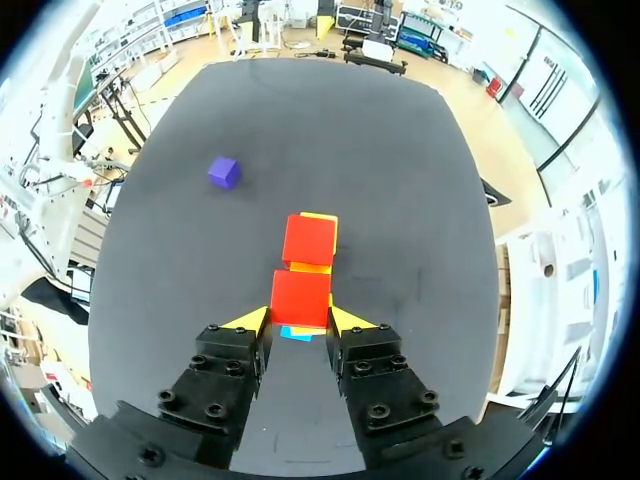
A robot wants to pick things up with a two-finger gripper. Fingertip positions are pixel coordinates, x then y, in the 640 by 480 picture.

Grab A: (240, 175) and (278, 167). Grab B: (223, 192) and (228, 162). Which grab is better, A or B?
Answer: B

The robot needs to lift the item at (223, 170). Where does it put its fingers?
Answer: [[217, 200], [237, 156]]

